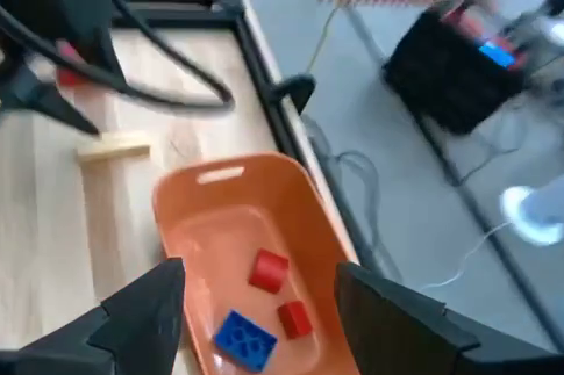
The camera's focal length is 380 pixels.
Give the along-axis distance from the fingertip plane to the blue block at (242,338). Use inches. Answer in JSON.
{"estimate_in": 6.6}

